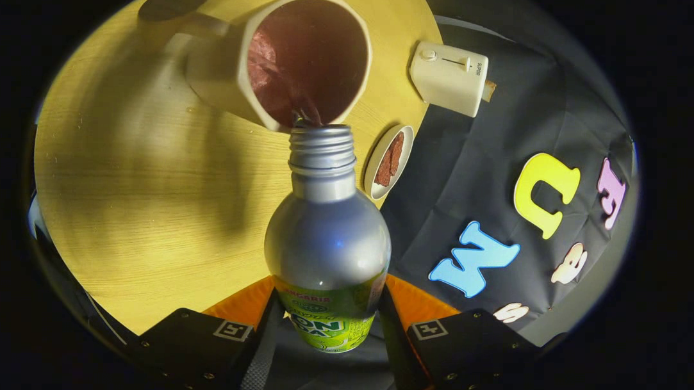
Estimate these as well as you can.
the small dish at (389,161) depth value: 0.54 meters
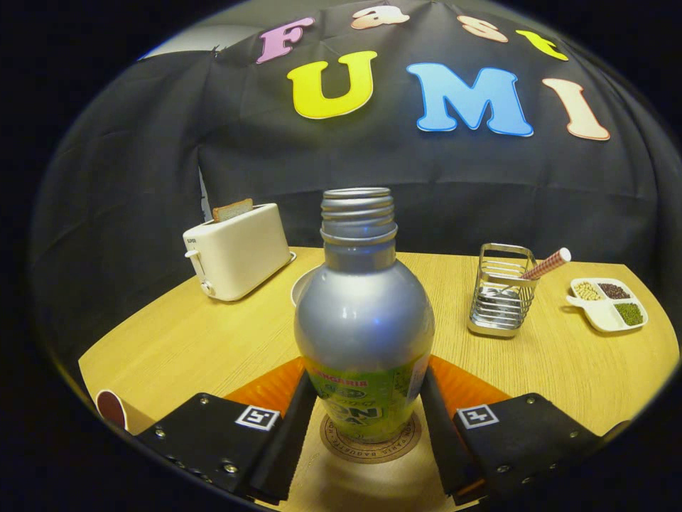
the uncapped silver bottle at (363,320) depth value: 0.08 meters
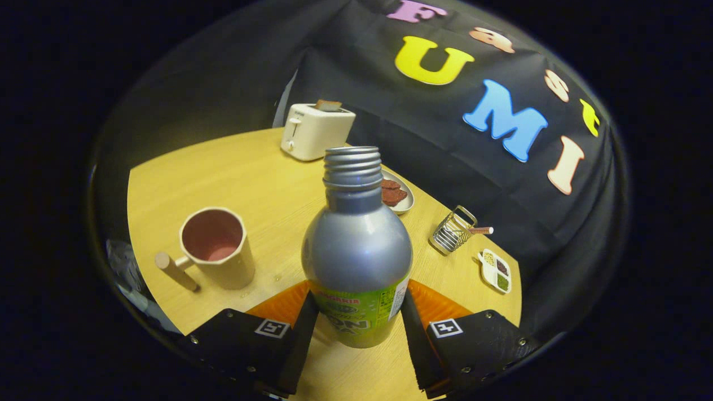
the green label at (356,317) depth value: 0.09 meters
